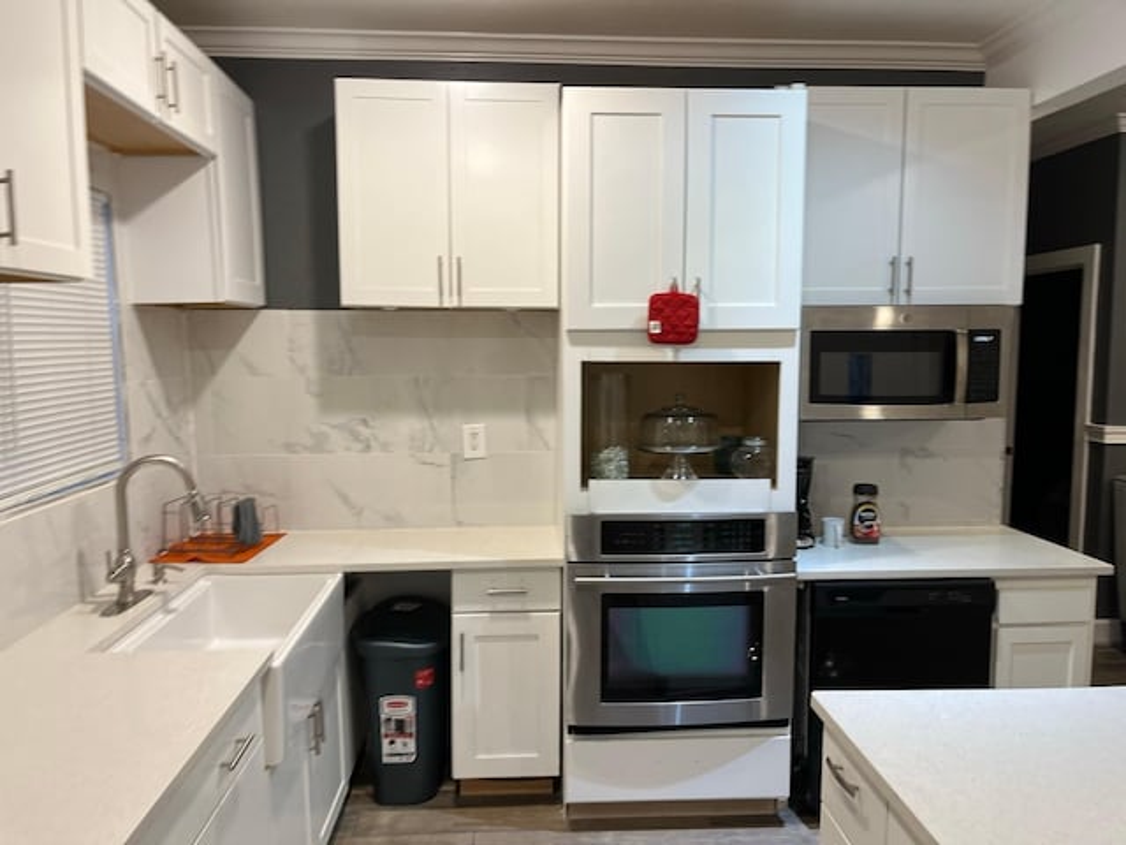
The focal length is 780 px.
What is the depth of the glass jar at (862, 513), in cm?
280.1
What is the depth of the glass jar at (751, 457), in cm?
259.4
